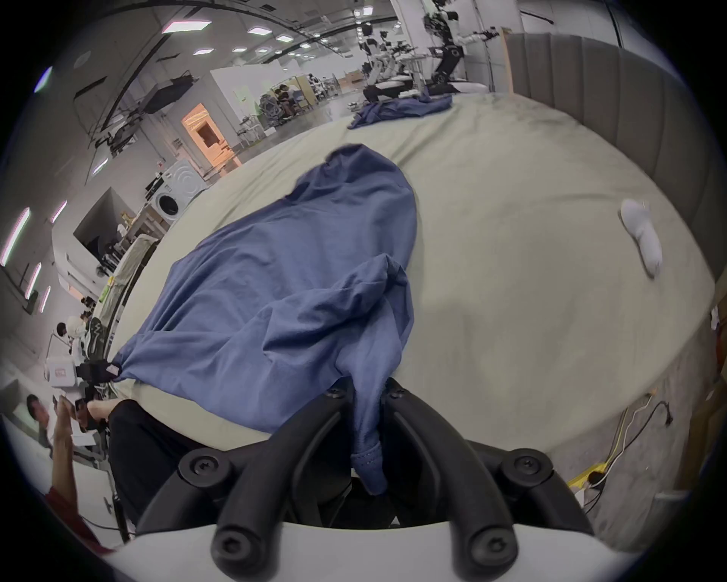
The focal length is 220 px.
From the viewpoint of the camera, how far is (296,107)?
4569mm

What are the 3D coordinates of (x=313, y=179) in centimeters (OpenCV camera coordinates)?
(-8.1, -18.2, 31.6)

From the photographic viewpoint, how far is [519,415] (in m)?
0.110

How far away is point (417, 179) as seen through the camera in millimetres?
286

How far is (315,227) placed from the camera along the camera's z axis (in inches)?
9.86

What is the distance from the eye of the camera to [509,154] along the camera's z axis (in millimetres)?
267

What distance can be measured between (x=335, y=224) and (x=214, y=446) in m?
0.294

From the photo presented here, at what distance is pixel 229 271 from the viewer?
0.263 meters

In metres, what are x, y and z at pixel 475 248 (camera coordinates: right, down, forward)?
(0.113, -0.043, 0.195)

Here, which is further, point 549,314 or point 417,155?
point 417,155

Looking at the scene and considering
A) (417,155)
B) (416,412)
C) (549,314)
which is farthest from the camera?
(417,155)

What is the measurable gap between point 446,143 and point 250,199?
475mm

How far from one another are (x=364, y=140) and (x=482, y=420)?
58.9cm

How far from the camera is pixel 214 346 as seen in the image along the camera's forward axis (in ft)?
0.640

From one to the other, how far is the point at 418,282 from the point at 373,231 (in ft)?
0.226

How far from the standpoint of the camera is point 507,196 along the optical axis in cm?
21.9

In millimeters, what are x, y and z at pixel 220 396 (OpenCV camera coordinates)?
(-140, 103, 166)

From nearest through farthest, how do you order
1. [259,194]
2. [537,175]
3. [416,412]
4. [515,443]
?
[416,412]
[515,443]
[537,175]
[259,194]

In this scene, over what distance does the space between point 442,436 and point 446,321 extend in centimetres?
11.7

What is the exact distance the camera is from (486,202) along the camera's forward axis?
22.4 cm

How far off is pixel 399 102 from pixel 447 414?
781 millimetres

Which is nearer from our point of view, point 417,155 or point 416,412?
point 416,412

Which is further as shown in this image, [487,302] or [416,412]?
[487,302]
